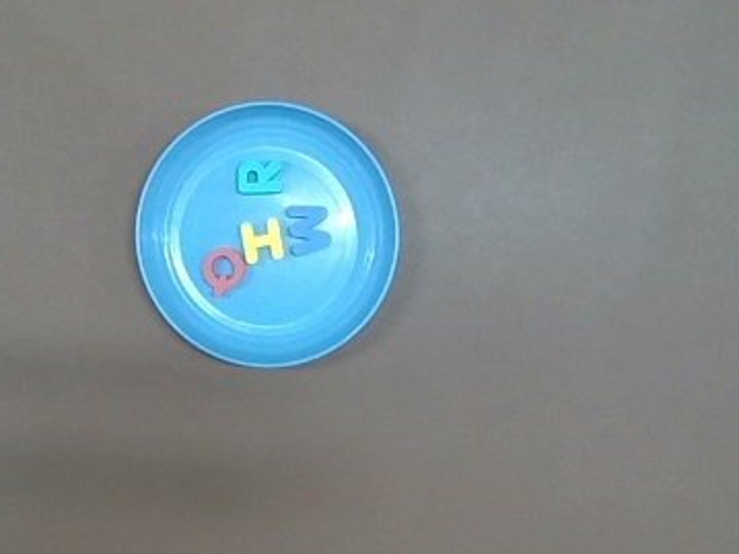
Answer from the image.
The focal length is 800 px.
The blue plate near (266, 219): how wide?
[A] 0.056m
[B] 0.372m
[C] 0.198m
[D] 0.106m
[C]
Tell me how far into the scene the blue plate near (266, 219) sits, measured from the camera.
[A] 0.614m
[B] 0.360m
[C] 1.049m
[A]
